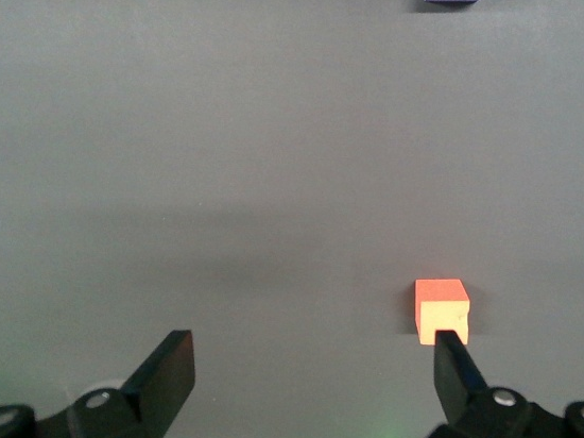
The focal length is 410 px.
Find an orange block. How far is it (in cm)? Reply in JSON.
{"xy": [442, 301], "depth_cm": 51.6}
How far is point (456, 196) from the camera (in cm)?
53.5
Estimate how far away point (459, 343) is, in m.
0.13
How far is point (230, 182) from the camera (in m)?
0.55
